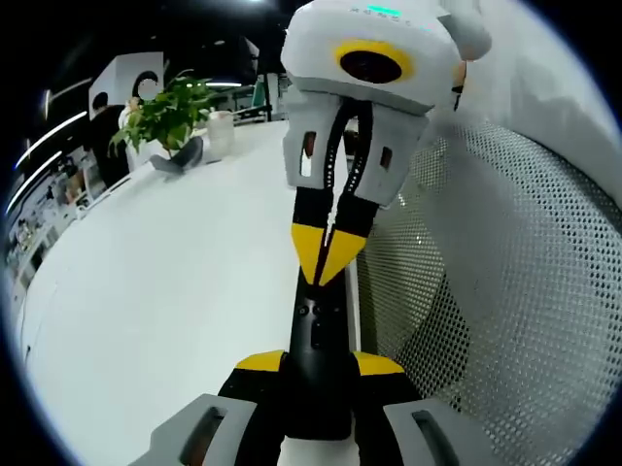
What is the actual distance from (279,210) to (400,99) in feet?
0.71

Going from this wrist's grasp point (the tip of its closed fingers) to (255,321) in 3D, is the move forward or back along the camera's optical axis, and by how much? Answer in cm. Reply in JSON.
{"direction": "forward", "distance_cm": 2.3}

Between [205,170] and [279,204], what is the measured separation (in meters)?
0.32

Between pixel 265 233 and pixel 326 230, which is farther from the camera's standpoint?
pixel 265 233

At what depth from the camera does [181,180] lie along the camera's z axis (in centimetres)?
40.9

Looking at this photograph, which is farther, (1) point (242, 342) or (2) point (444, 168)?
(2) point (444, 168)

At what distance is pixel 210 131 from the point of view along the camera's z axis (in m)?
0.44

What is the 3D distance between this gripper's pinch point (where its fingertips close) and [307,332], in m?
0.009

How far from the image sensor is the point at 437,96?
6.5 cm

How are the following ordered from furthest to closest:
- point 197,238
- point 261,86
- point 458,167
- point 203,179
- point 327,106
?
point 261,86
point 203,179
point 197,238
point 458,167
point 327,106

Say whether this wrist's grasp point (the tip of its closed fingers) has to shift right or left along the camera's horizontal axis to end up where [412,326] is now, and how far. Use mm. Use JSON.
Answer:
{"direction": "right", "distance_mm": 79}

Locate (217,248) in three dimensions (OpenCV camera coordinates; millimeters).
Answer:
(-118, -4, 212)

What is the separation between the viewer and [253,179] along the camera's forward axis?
0.36 metres

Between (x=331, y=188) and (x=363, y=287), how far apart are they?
0.355ft

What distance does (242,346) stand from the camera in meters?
0.13

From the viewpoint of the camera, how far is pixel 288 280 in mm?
179

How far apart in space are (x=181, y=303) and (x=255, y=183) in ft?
0.83

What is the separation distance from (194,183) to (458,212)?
1.555ft

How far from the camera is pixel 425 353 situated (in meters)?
0.13

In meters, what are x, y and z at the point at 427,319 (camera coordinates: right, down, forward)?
(0.088, 0.057, 0.149)

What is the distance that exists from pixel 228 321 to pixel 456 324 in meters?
0.18

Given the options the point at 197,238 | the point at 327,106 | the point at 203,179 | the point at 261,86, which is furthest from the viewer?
the point at 261,86

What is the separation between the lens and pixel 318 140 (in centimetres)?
10.4

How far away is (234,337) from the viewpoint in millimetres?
136

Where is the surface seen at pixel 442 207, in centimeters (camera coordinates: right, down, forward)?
(11.7, -4.3, 17.1)

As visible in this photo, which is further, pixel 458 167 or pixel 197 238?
pixel 197 238

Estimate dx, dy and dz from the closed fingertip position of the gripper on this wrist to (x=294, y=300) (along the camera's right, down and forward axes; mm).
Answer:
(-19, -11, 39)
